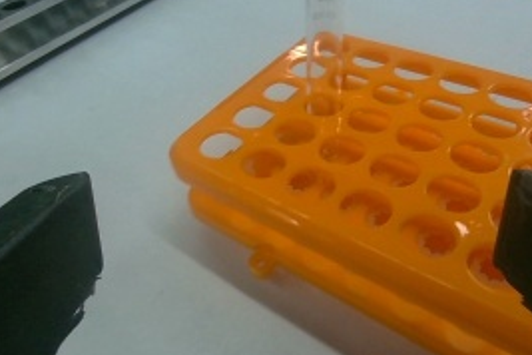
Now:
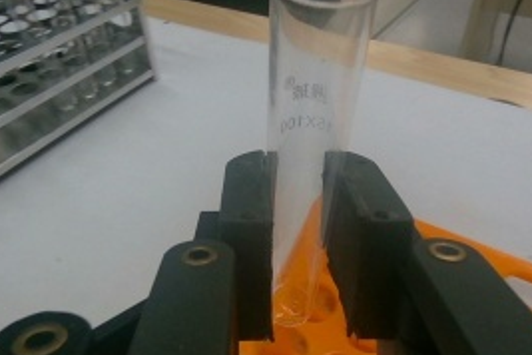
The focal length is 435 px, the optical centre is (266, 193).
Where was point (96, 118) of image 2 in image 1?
[125, 17]
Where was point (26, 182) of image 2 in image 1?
[67, 62]
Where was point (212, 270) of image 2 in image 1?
on the gripper
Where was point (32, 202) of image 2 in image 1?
[71, 74]
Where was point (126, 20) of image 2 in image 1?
out of view
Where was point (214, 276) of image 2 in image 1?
on the gripper
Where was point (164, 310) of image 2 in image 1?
on the gripper
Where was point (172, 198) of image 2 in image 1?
[187, 68]
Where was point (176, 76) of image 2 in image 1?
out of view
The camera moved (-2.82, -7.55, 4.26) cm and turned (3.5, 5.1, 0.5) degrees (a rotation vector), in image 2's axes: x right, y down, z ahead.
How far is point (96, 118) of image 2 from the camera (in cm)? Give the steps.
Same point in image 1: (125, 17)
Lens distortion: small
Without the rotation = (125, 17) rotated by (-3.5, -5.1, -0.5) degrees = (83, 43)
Parallax in y = 43 - 118 = -75 px
Pixels from centre = 43 - 193 = -150 px
Depth = (focal length · move down - pixels from centre · move ahead) / parallax = (435 · (-7.55) - (-150) · 4.26) / (-75) = (-3284.25 - (-639)) / (-75) = -2645.25 / (-75) = 35.3 cm
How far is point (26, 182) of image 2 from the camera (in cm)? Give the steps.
Same point in image 1: (67, 62)
Lens distortion: small
Without the rotation = (67, 62) rotated by (-3.5, -5.1, -0.5) degrees = (21, 87)
Parallax in y = 87 - 182 = -95 px
Pixels from centre = 87 - 193 = -106 px
Depth = (focal length · move down - pixels from centre · move ahead) / parallax = (435 · (-7.55) - (-106) · 4.26) / (-95) = (-3284.25 - (-451.56)) / (-95) = -2832.69 / (-95) = 29.8 cm
